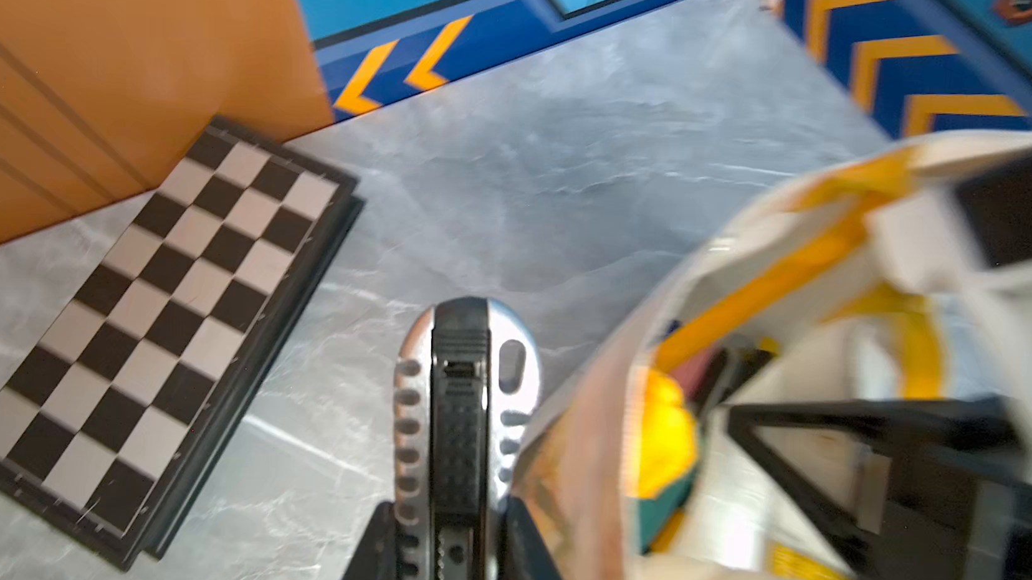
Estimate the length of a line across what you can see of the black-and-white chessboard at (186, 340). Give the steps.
Real span ≈ 16.1 cm
Edges: (89, 276), (257, 386)
Span in pixels = √((257 − 89)² + (386 − 276)²) = 201 px
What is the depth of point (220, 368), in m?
0.318
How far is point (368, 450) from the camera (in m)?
0.334
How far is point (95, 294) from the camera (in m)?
0.335
